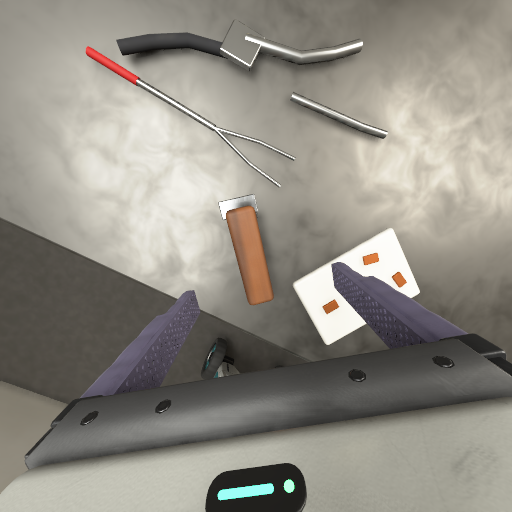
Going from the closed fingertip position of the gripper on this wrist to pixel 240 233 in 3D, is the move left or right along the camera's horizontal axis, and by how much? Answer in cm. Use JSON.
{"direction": "left", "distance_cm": 3.0}

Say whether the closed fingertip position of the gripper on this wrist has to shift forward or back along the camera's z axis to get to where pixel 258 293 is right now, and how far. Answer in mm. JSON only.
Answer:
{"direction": "forward", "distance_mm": 150}

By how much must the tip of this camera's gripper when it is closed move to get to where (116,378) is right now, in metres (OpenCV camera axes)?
(-0.072, 0.026, -0.105)

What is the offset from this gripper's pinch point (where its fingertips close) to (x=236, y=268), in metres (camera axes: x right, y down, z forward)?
(-0.041, -0.009, 0.171)

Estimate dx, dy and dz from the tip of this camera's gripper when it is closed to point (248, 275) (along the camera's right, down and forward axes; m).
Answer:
(-0.019, 0.000, 0.140)

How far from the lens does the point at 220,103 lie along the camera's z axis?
13.08 inches

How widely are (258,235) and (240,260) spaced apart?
48 millimetres

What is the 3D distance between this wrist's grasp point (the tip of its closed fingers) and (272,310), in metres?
0.203

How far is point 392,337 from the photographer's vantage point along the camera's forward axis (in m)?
0.112

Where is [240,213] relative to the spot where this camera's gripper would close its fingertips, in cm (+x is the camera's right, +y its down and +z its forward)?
(-3.0, -9.3, 11.4)

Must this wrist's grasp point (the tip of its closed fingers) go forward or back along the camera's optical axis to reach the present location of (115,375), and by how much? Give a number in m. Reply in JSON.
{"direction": "back", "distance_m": 0.103}

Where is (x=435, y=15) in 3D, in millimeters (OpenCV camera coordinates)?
(275, -369, 337)

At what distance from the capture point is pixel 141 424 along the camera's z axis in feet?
0.204

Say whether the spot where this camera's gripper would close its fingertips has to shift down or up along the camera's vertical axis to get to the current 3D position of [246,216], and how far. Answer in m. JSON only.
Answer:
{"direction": "up", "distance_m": 0.089}

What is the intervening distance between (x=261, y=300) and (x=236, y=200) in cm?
16.7

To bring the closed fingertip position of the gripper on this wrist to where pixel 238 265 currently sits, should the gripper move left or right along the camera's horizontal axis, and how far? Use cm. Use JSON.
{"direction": "left", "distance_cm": 3.5}

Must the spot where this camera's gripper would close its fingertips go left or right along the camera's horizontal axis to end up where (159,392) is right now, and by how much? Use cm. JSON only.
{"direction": "left", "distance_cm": 3.9}

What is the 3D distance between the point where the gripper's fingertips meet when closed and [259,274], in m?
0.142

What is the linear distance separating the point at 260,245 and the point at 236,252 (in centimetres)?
3.8

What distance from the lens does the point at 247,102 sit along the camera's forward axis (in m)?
0.335
